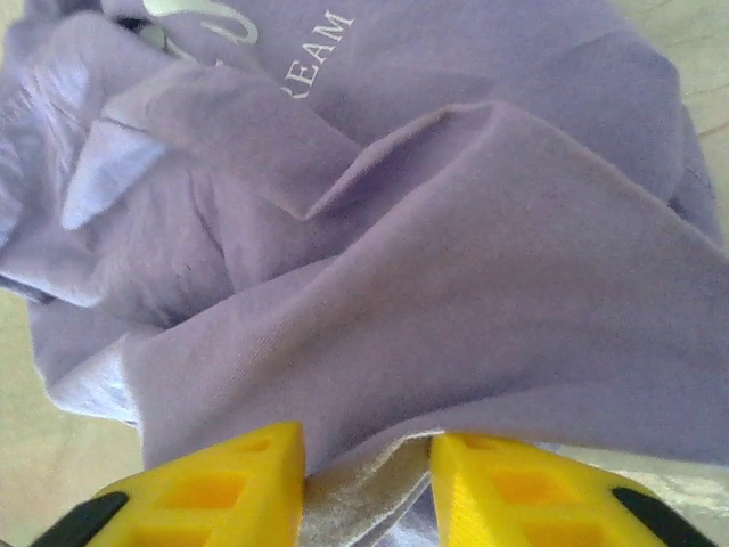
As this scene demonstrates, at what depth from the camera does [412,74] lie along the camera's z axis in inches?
4.54

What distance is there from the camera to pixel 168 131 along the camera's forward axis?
0.341ft

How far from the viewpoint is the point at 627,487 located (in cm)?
6.3

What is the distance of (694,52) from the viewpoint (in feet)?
0.39

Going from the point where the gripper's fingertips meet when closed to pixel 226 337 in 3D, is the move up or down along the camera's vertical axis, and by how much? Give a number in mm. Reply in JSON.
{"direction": "up", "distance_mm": 20}

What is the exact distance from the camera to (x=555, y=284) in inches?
3.38

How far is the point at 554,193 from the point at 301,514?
0.255 feet

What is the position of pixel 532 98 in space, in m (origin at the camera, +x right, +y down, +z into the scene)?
(0.040, -0.041, 0.102)

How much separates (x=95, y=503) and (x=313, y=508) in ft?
0.13

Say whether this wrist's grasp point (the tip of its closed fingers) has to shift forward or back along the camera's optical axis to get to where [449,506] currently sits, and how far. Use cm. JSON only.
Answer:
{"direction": "back", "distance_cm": 2.2}

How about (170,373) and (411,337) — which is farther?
(170,373)

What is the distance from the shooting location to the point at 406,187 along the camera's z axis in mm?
99

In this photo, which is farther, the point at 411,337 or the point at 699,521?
the point at 699,521

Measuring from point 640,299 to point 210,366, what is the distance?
92mm

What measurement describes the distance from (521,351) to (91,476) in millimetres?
362

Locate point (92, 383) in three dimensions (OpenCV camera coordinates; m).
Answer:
(-0.104, 0.042, 0.173)

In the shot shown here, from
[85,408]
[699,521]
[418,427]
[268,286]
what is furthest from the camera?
[85,408]

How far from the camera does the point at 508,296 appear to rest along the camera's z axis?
8.7 centimetres

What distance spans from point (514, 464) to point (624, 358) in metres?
0.03

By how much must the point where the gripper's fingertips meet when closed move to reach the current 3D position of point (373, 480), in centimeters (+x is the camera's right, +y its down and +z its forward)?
(0.1, 0.5, -0.5)

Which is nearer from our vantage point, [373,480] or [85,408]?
[373,480]

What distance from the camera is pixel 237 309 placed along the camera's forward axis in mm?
106

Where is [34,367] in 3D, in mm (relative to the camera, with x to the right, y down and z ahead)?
(-273, 78, 373)

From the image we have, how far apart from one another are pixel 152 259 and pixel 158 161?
2.9 cm

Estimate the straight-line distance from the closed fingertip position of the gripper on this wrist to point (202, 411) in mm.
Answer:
40

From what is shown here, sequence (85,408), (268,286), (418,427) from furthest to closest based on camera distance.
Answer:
(85,408) > (268,286) > (418,427)

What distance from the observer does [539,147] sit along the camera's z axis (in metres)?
0.09
